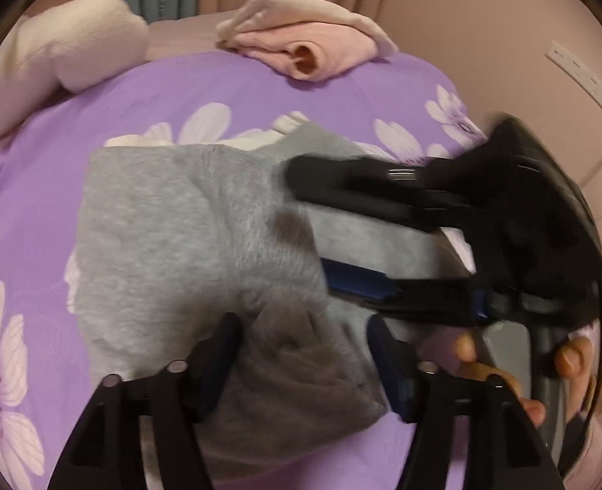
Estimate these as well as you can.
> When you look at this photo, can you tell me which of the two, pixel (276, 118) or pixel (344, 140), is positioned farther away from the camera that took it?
pixel (276, 118)
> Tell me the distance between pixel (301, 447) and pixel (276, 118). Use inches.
12.3
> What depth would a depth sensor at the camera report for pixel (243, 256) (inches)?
5.5
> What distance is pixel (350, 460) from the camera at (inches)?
4.3
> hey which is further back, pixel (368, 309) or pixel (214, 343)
pixel (368, 309)
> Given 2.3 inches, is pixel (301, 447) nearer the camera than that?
no
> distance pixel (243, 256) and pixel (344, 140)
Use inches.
6.5
